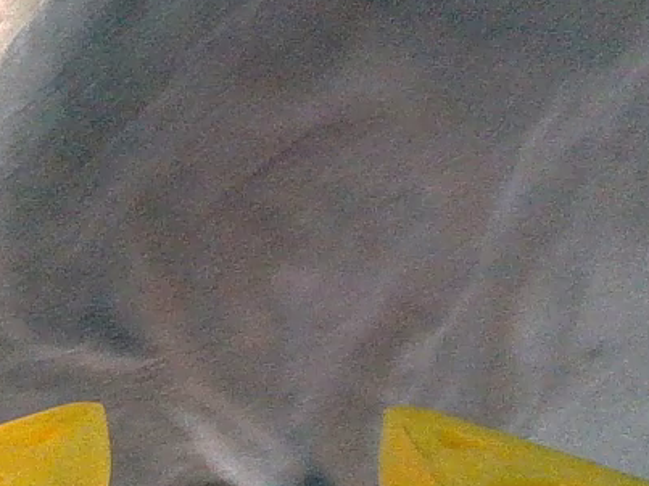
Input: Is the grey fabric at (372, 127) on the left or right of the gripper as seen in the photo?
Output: I'm going with right.
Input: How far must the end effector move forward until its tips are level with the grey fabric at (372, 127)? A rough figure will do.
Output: Roughly 12 centimeters ahead of the tips.
